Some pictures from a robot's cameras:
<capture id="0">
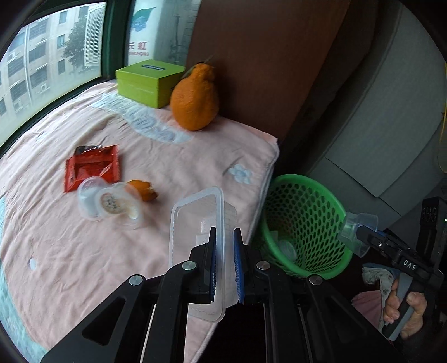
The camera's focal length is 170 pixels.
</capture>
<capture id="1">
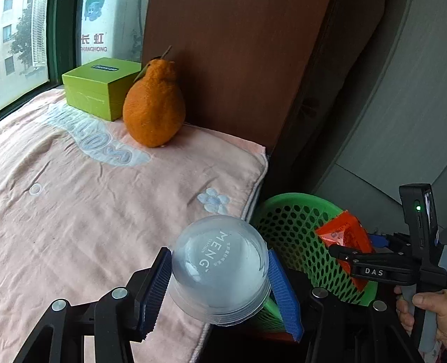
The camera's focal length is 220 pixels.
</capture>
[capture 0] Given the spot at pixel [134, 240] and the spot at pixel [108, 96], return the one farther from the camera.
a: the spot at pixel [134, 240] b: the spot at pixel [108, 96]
b: the spot at pixel [108, 96]
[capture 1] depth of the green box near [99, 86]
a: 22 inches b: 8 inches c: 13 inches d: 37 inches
c: 13 inches
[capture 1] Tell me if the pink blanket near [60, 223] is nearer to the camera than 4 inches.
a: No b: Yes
a: No
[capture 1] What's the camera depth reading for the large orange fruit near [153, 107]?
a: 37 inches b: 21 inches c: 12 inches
c: 12 inches
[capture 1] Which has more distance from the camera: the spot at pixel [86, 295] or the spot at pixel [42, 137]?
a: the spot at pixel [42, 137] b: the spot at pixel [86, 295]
a: the spot at pixel [42, 137]
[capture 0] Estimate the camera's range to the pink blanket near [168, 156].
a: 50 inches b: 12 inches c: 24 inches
b: 12 inches
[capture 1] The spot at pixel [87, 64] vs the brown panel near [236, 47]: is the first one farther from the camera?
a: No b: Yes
b: Yes
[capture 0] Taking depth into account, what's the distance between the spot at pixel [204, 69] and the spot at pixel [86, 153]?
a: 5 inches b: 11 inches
b: 11 inches
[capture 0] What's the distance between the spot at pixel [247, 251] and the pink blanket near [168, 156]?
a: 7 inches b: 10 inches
b: 10 inches
